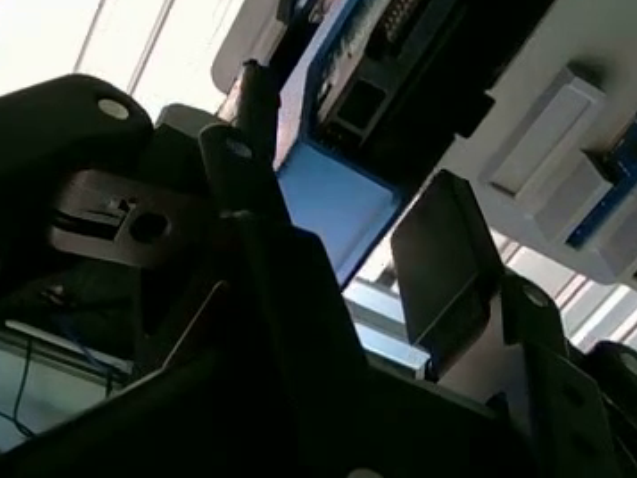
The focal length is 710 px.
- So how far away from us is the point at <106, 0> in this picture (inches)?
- Approximately 10 in.
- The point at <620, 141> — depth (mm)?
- 280 mm or so.
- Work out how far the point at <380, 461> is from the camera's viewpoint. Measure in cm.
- 7 cm, roughly.
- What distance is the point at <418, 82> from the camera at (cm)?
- 12 cm, roughly.
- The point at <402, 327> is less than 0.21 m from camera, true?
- no
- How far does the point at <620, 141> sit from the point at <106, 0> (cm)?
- It's about 21 cm.
